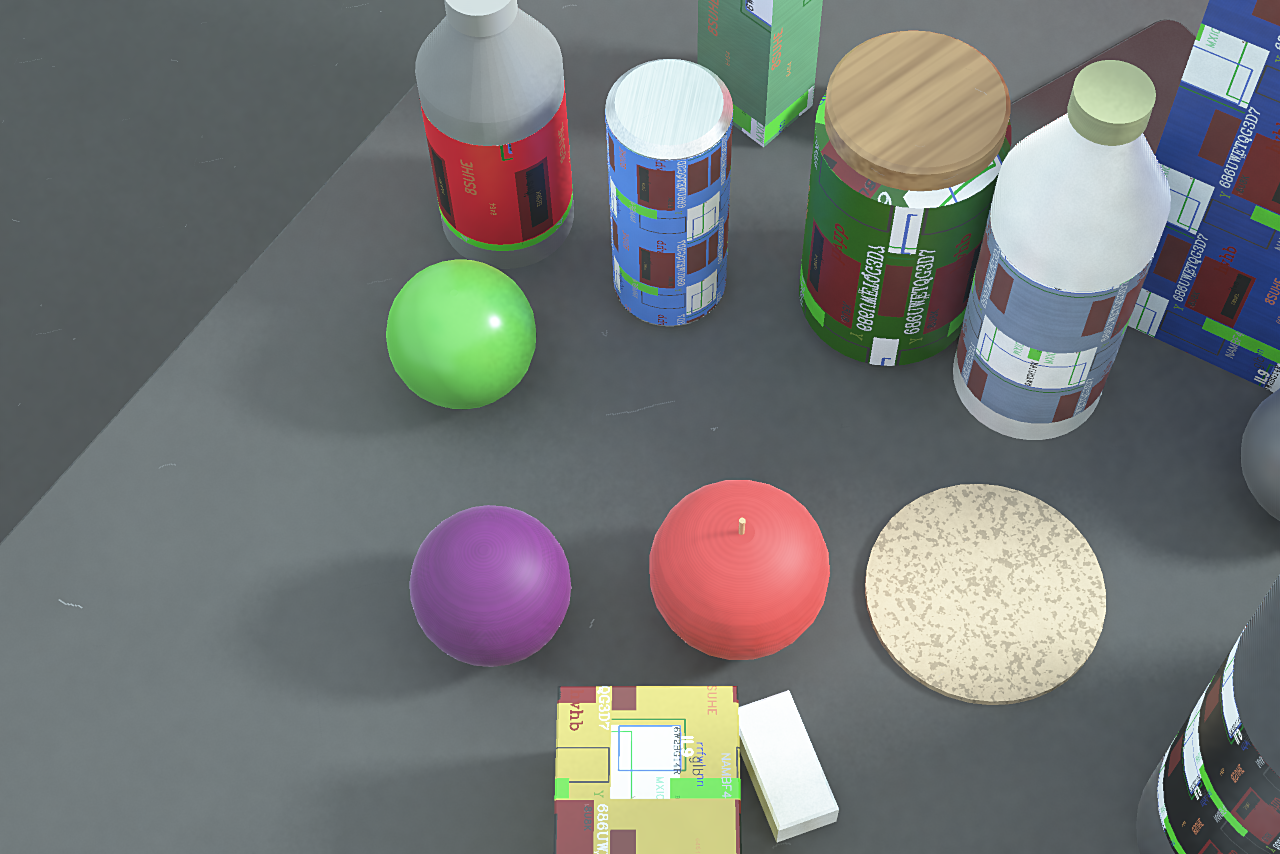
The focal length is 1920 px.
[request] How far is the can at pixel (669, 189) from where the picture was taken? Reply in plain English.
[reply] About 0.801 meters from the camera.
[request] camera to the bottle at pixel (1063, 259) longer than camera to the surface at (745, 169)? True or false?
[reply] false
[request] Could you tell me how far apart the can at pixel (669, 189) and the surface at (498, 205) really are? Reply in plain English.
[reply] Estimated: 0.104 meters.
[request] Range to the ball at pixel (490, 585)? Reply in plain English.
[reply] It's roughly 0.763 meters from the lens.
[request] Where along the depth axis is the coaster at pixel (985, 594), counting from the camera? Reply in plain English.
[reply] Close to 0.822 meters.
